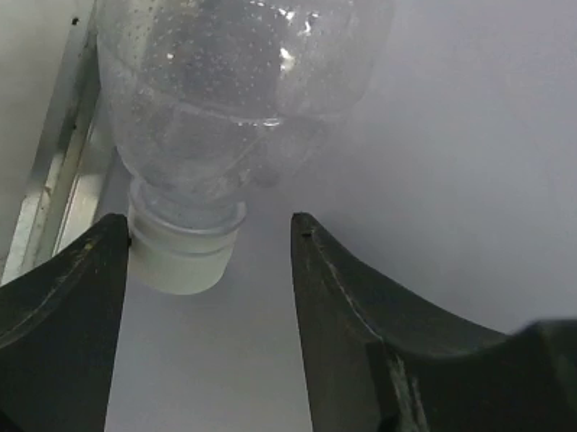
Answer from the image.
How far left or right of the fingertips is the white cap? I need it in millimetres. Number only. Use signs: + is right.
-7
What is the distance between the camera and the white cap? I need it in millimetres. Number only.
137
